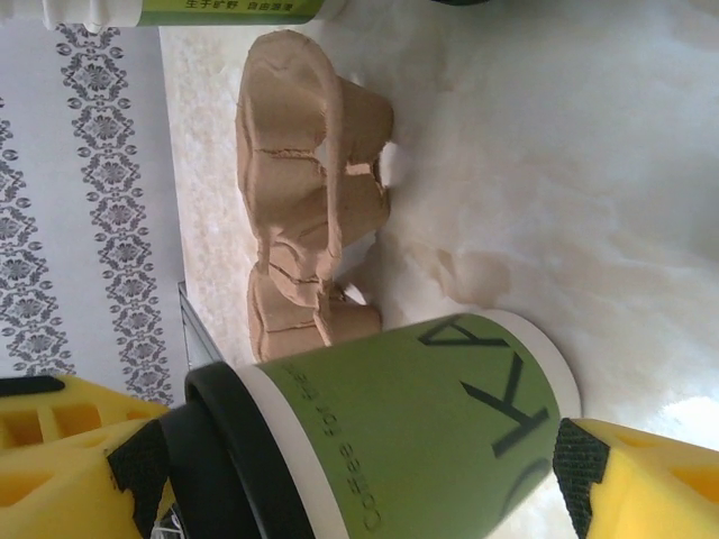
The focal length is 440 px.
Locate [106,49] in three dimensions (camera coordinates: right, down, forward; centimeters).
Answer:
(-31.2, -27.6, 53.7)

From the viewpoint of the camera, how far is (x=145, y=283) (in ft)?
2.247

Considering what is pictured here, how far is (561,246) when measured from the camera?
0.476 ft

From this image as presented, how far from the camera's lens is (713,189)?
108 millimetres

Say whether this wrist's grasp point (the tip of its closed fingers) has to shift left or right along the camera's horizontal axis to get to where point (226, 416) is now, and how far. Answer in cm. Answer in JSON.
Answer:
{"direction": "left", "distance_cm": 3.0}

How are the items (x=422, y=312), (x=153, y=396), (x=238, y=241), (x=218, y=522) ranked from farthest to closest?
1. (x=153, y=396)
2. (x=238, y=241)
3. (x=422, y=312)
4. (x=218, y=522)

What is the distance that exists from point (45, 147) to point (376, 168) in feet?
1.724

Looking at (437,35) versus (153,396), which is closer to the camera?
(437,35)

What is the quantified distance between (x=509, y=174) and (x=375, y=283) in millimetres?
103

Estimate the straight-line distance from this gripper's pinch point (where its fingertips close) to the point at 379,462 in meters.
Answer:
0.012

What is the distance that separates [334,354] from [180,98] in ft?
1.544

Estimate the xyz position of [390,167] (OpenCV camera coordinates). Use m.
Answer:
(0.015, -0.051, 0.210)

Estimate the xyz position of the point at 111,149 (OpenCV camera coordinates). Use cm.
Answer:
(-33.1, -16.6, 58.5)

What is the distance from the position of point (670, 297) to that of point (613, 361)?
0.028 metres

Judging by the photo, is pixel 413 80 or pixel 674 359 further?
pixel 413 80

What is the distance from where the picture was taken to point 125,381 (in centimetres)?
73.4

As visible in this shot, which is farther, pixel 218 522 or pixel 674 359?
pixel 674 359

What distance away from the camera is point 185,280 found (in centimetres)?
66.0

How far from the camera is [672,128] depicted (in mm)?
112

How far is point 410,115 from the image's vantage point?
0.191 metres

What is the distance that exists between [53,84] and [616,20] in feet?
2.022

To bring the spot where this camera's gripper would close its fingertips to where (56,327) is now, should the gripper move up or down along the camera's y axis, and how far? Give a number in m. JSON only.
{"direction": "down", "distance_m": 0.042}

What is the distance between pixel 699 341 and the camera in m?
0.117

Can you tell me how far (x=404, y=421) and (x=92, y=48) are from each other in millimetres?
620

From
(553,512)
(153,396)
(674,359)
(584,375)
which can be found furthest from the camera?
(153,396)

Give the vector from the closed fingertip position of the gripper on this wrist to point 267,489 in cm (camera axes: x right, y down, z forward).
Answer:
(-1.9, 0.8, -0.4)

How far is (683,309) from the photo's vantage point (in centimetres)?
11.8
